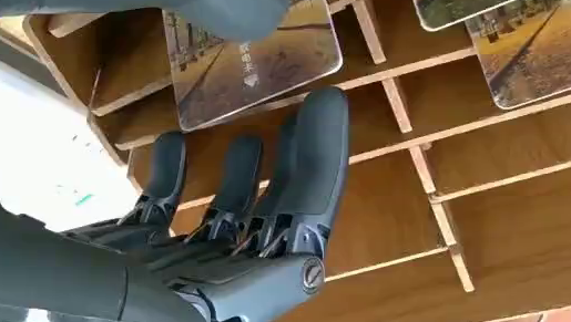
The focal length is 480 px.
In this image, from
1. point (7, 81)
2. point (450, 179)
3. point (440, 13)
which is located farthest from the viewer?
point (7, 81)

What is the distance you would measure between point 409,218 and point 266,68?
0.309 ft

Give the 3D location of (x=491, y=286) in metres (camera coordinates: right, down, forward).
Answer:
(0.083, 0.051, 0.194)

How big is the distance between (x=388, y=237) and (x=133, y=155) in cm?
10.6

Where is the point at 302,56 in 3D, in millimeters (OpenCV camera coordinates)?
(5, -29, 134)

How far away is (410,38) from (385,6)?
18 millimetres

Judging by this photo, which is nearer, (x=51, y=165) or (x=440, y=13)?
(x=440, y=13)

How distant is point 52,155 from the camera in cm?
27.8

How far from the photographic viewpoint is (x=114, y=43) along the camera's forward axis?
0.592ft

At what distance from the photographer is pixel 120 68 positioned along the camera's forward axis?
173 mm

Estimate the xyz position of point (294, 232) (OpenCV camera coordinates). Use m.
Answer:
(0.002, 0.019, 0.127)

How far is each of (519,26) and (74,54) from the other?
141 millimetres

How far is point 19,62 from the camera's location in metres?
0.235

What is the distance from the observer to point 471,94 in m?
0.156

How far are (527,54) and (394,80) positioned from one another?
3.8 cm

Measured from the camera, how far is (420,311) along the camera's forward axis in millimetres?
201

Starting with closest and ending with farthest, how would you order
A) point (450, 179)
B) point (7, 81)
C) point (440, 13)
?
1. point (440, 13)
2. point (450, 179)
3. point (7, 81)

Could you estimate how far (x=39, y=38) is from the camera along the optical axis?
0.490ft

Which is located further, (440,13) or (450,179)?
(450,179)

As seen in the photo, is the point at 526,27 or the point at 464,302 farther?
the point at 464,302

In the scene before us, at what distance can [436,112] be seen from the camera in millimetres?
158

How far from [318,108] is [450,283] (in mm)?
111

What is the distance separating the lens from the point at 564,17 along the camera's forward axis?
127mm
